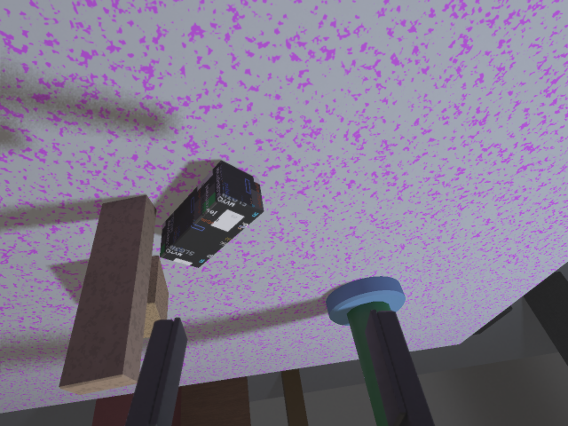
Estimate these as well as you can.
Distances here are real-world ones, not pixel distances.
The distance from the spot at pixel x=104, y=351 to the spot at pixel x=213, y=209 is 9.0 cm.
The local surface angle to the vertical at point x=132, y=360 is 0 degrees.
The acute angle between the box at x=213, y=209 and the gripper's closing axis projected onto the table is 48 degrees.
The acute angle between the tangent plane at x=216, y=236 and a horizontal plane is 0 degrees.
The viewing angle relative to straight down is 51 degrees.
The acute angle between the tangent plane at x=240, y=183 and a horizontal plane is 90 degrees.
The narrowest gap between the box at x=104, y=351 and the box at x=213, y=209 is 1.1 cm.
